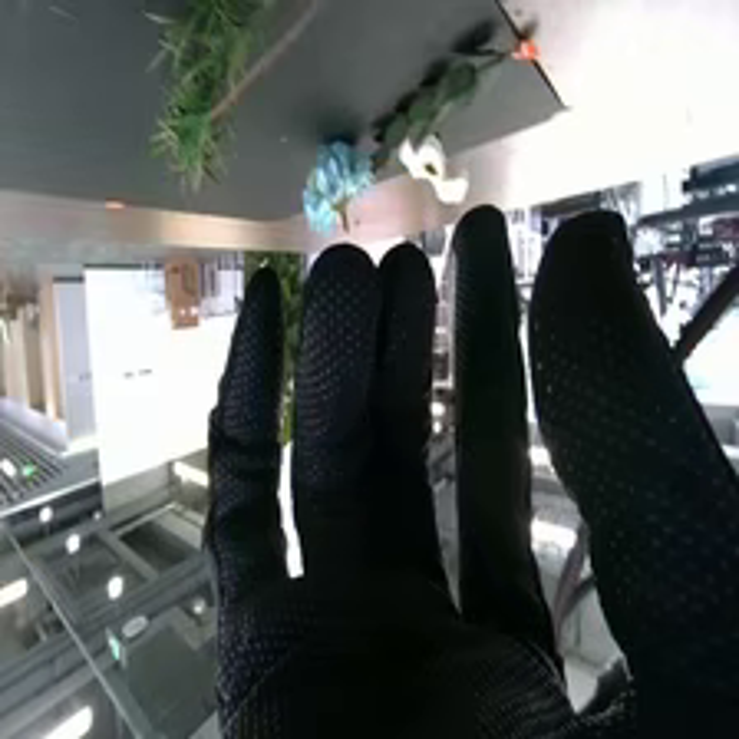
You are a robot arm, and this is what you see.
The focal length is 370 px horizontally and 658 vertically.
What's the depth of the blue flower at pixel (338, 179) in this frame, in meters? Round it.
0.21 metres
Tell me the distance from the camera to the green sprig at pixel (202, 103). Give it in meters. Round it.
0.13 metres
How far does the point at (447, 153) lie from the point of view of this shot, in meters? Round it.
0.24 metres
Please give distance of the green sprig at pixel (202, 103) from the blue flower at pixel (338, 179). Give it in meters. Round it.
0.09 metres
Estimate how far from the lens the point at (192, 61) is. Give it in meters. Round it.
0.12 metres
Estimate the distance between the camera and the point at (209, 133). Give it in meters. Round it.
0.13 metres
depth of the point at (437, 117)
Give it in meters. Round it.
0.17 metres
What's the as-the-crow-flies distance from the point at (437, 117) to the point at (192, 61), in meters? Round it.
0.10 metres
